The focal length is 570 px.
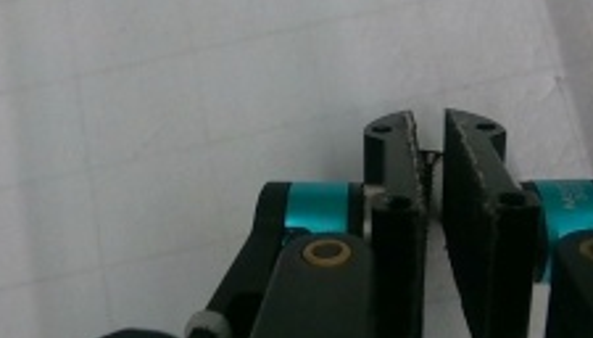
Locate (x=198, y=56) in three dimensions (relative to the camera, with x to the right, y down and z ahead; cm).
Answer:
(-2.0, -2.3, 12.0)

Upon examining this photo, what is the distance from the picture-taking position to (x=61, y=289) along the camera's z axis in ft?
0.387

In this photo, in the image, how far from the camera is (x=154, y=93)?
121 mm

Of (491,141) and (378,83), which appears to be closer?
(491,141)

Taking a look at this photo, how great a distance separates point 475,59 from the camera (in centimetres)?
11.2

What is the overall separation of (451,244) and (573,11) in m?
0.058

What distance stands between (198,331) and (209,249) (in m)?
0.049

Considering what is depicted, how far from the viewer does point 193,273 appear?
0.115 m

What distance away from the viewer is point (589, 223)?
0.071 metres

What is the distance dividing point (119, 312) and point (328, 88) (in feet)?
0.193

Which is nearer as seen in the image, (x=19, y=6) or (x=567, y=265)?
(x=567, y=265)

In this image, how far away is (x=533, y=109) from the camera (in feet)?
0.357

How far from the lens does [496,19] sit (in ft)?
0.368

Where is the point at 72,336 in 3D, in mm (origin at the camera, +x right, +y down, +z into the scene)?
(-42, 32, 116)

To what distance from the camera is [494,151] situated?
0.079 meters

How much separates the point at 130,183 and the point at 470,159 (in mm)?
70

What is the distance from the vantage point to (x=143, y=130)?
0.394ft

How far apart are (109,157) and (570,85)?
9.4 cm

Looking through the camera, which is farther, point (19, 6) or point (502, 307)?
point (19, 6)

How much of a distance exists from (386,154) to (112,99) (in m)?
0.065

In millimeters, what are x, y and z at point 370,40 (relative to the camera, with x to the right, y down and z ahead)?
(15, -26, 116)
